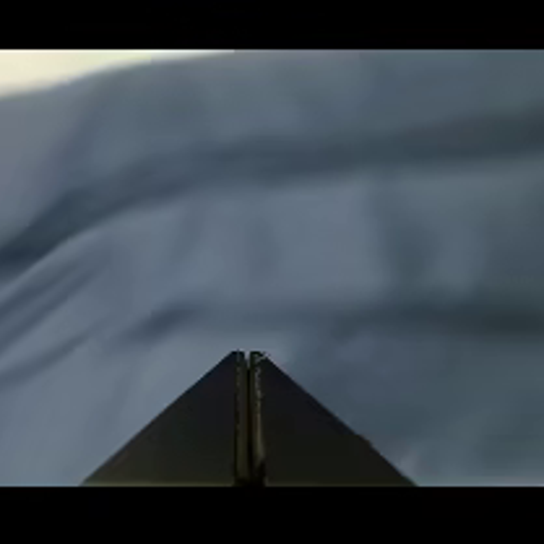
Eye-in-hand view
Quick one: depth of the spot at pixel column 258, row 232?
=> about 10.6 in
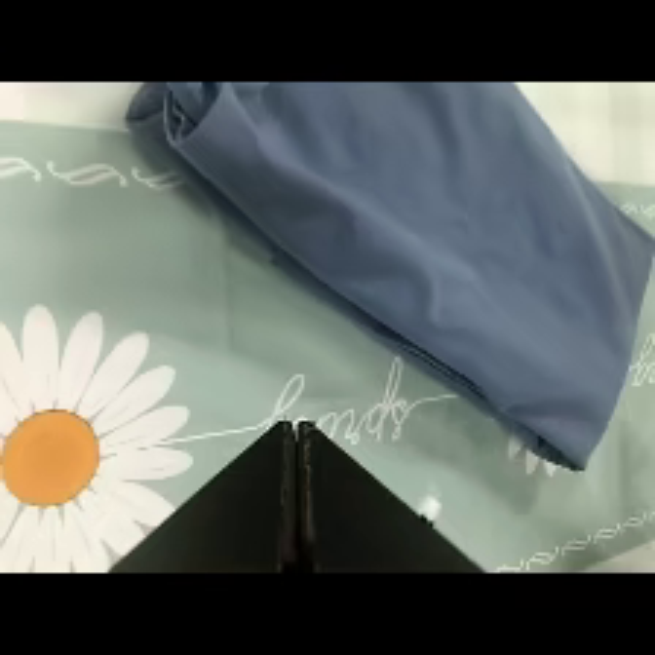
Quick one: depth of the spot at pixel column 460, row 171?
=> about 15.3 in
